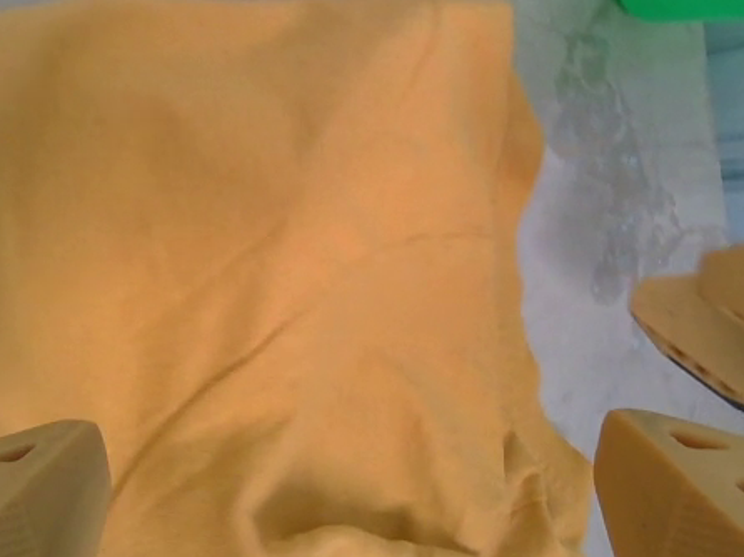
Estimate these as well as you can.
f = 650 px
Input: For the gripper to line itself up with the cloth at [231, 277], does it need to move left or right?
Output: left
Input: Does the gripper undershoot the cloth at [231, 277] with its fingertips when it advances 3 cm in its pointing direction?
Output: yes
